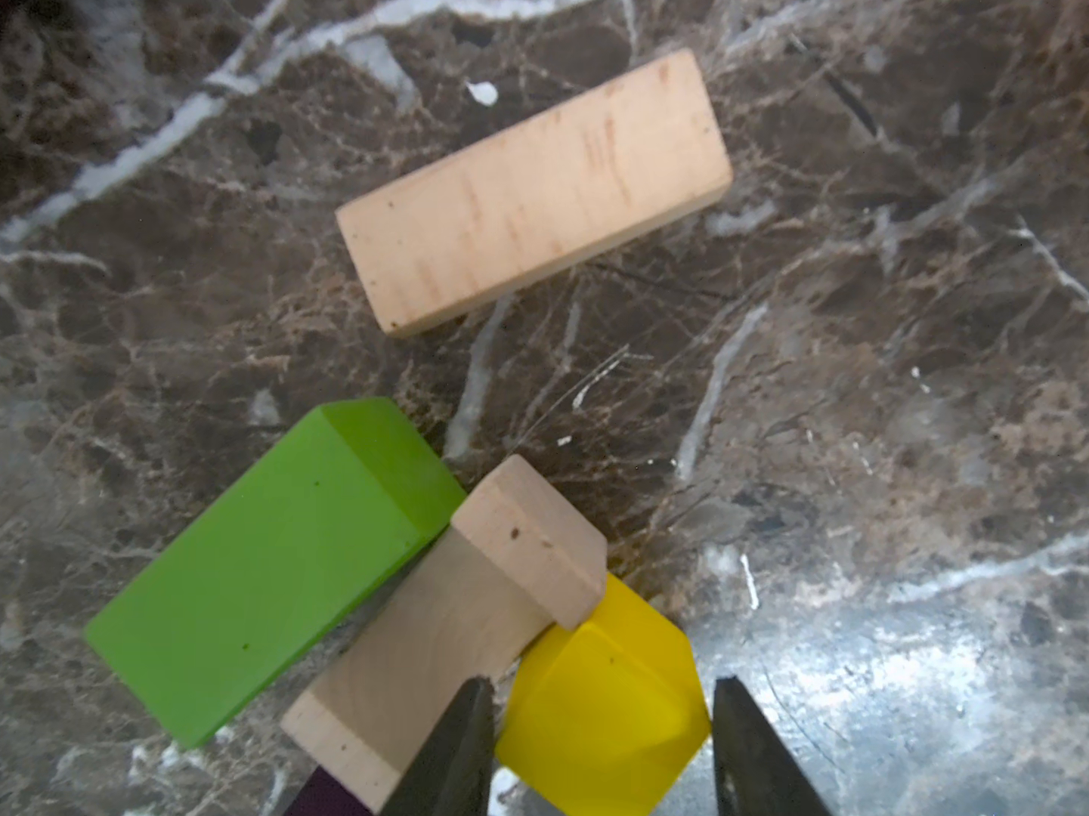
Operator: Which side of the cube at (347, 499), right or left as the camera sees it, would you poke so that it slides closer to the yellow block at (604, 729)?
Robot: left
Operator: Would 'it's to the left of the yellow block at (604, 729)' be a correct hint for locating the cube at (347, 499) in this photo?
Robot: yes
